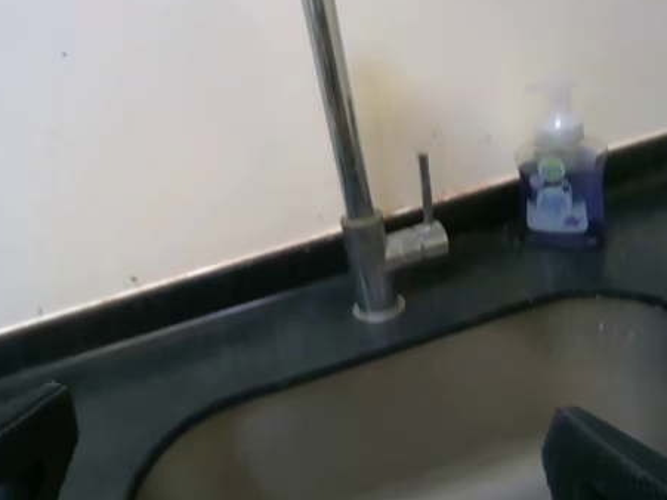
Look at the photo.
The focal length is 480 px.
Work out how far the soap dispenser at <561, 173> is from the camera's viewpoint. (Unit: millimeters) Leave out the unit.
402

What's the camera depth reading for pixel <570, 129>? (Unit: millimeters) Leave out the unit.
394

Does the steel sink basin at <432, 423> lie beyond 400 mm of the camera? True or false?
false

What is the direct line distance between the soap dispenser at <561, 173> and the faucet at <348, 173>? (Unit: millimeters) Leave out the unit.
179

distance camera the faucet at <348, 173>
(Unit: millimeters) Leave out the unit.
364

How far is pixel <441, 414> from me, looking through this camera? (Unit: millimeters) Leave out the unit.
306

